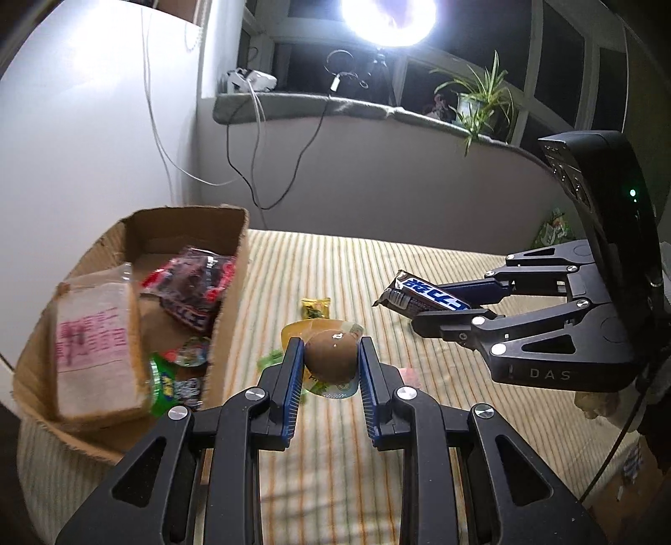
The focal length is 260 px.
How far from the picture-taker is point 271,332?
0.735 ft

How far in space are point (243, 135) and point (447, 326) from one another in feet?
1.979

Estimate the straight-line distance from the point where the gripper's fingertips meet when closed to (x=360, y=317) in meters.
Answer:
0.126

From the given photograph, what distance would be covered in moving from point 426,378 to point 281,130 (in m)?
0.585

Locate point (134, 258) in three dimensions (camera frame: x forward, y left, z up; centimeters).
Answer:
(26.0, 24.9, 2.4)

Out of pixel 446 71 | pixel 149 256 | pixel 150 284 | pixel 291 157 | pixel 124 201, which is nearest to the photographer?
pixel 150 284

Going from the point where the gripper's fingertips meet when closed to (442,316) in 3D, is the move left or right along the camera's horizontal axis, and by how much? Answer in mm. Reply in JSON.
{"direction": "right", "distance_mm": 69}

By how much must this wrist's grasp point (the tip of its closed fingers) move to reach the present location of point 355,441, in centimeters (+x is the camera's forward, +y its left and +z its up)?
(2.4, -1.8, -8.0)

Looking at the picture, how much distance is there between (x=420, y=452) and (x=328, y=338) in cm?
7.1

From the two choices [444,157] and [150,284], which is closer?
[150,284]

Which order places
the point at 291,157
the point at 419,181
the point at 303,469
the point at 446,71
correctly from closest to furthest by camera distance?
the point at 303,469 → the point at 291,157 → the point at 419,181 → the point at 446,71

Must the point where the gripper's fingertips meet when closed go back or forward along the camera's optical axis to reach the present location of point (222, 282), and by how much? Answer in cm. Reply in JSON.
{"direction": "forward", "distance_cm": 4.8}

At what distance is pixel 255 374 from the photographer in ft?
0.620

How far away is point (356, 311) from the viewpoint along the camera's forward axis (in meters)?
0.257

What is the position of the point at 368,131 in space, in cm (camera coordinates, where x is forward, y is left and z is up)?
(54.8, -9.4, 35.5)

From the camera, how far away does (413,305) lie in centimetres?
16.4

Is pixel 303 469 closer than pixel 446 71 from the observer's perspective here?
Yes

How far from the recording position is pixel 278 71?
40.42 inches

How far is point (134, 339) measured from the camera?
14.2 centimetres

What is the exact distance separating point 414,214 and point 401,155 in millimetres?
182

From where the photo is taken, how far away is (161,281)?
0.182 m

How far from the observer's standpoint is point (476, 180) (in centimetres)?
63.2

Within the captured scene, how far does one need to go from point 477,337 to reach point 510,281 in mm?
61

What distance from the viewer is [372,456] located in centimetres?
14.5

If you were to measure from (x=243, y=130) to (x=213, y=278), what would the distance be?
0.505m

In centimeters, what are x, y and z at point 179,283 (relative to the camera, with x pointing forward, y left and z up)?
(17.6, 11.7, -0.4)

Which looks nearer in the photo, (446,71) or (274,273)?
(274,273)
